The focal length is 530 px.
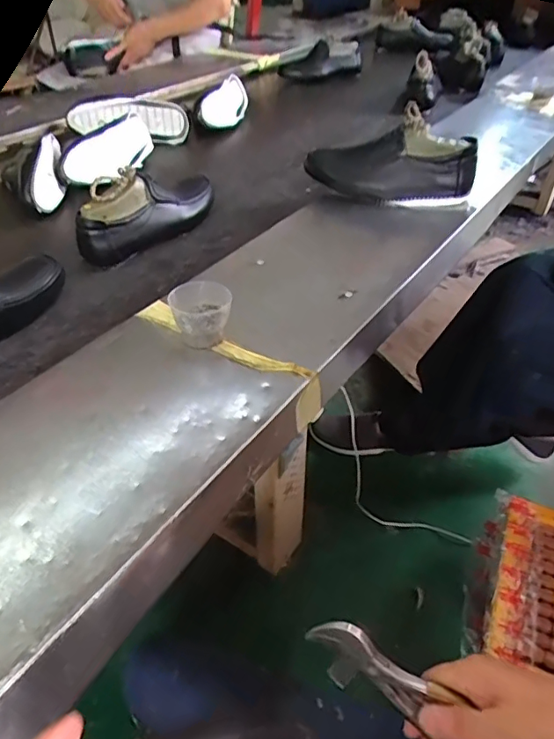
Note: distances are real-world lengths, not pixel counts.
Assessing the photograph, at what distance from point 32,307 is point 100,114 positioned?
0.652 metres

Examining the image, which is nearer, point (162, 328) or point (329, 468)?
point (162, 328)

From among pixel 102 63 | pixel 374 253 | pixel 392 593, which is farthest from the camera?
pixel 102 63

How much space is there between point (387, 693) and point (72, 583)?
0.249m

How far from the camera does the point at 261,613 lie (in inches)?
39.69

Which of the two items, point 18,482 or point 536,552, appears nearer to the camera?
point 18,482

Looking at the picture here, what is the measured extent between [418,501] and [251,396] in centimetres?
82.5

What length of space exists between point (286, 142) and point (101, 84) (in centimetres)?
89.0

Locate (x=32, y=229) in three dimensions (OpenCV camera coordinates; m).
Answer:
(-0.369, -0.211, 0.805)

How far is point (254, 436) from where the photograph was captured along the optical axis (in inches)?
18.53

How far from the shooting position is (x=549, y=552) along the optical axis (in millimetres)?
637

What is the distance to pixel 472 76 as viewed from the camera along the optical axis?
1551 mm

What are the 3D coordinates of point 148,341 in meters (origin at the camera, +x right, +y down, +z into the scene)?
(-0.138, -0.030, 0.572)

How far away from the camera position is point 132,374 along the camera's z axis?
532 mm

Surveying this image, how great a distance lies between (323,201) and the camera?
2.857ft

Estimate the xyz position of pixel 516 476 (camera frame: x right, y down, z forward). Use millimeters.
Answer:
(548, 244, 1223)

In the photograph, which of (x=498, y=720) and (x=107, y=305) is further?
(x=107, y=305)

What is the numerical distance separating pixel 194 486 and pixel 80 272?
433mm

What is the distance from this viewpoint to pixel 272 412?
493 mm

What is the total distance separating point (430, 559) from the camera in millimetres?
1087

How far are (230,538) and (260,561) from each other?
0.076 meters

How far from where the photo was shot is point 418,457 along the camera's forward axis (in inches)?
48.67

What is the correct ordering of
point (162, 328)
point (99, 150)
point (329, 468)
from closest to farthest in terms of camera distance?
point (162, 328) → point (99, 150) → point (329, 468)
